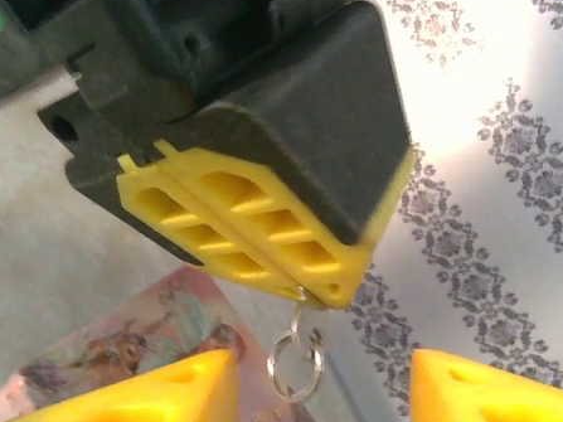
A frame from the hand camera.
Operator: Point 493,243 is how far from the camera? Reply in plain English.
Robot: It's about 22.4 in away.
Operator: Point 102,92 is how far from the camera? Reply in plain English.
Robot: It's about 3.0 in away.
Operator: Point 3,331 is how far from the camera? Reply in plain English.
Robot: It's about 14.4 in away.
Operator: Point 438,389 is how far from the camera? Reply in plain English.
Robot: It's about 2.9 in away.
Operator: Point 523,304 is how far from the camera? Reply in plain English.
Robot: It's about 21.7 in away.
